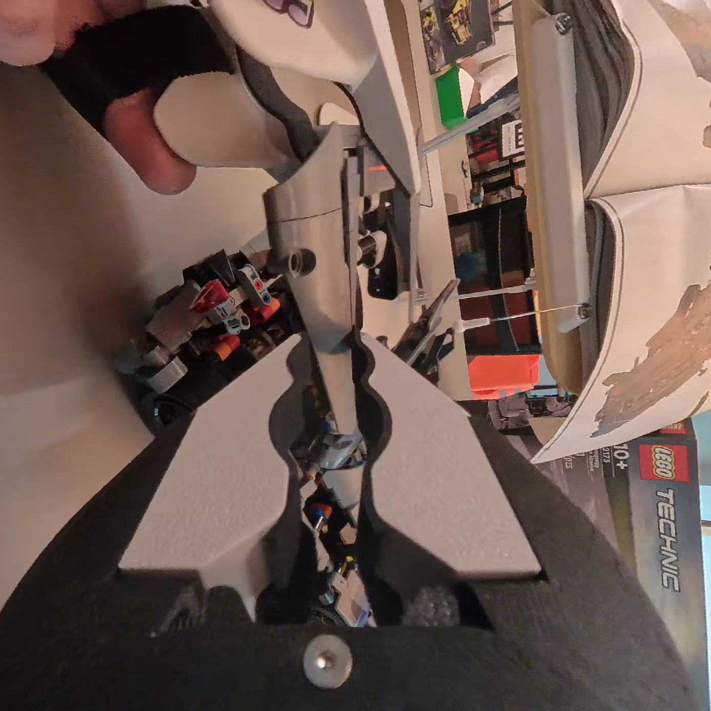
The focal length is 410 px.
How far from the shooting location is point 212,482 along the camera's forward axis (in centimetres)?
7.5

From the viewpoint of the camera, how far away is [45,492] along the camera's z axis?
0.498ft

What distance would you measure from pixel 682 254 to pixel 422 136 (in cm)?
37.4

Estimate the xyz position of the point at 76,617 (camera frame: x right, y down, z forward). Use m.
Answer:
(-0.039, 0.036, 0.053)

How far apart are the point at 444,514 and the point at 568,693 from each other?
0.094 feet

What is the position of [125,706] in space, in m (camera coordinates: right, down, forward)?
(-0.025, 0.039, 0.042)

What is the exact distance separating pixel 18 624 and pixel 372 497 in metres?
0.055

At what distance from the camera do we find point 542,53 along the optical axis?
30.3cm

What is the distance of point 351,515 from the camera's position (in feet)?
0.740

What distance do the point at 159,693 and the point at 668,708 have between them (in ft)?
0.196

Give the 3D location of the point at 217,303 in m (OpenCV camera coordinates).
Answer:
(-0.057, -0.021, 0.168)

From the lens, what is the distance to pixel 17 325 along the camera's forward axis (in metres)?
0.151

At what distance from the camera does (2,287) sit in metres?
0.148

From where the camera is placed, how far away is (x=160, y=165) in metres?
0.138

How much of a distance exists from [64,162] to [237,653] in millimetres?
204

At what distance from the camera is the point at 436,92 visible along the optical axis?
6.366ft

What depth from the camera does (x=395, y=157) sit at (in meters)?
0.145
